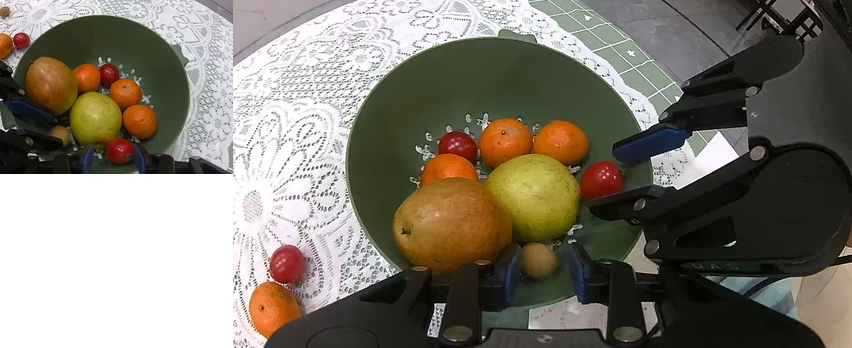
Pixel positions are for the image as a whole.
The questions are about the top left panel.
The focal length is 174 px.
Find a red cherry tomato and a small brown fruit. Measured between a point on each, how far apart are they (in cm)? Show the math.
Red cherry tomato: at (119, 151), depth ≈ 16.6 cm
Small brown fruit: at (4, 12), depth ≈ 29.3 cm
Offset across the image ≈ 36.5 cm
Depth offset = 29.3 − 16.6 = 12.7 cm
Total distance = √(offset across the image² + depth offset²) = √(36.5² + 12.7²) = 38.6 cm
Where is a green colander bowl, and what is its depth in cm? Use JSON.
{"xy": [163, 61], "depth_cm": 21.6}
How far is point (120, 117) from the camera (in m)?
0.20
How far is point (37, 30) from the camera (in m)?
0.29
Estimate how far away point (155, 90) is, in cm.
24.2
